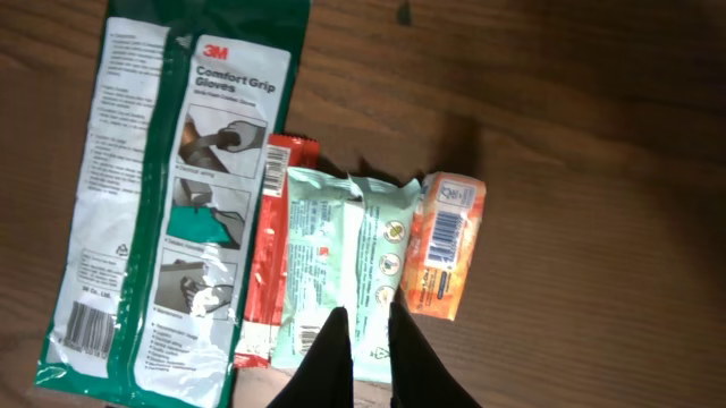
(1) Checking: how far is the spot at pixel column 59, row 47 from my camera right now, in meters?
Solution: 0.258 meters
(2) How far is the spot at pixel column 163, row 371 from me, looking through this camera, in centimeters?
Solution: 24.3 centimeters
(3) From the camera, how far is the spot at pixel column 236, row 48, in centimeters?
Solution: 23.7 centimeters
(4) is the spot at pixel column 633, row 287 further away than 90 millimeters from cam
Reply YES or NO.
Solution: YES
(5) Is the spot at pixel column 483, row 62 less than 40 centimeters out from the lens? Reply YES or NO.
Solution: YES
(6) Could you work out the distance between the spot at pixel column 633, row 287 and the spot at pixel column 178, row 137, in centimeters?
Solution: 30.2 centimeters
